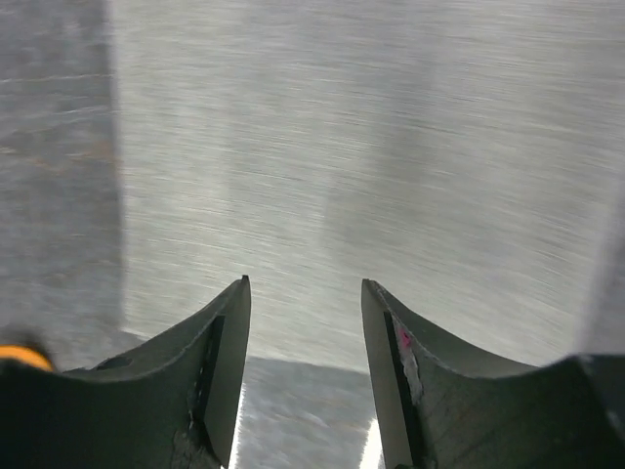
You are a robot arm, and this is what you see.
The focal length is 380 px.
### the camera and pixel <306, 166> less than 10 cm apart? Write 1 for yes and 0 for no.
0

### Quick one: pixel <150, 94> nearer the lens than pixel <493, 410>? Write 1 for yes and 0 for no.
0

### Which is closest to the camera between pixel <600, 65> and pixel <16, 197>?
pixel <600, 65>

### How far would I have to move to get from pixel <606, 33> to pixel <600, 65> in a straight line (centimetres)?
1.3

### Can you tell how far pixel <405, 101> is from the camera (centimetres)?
18.5

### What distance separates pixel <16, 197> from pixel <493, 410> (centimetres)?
28.9

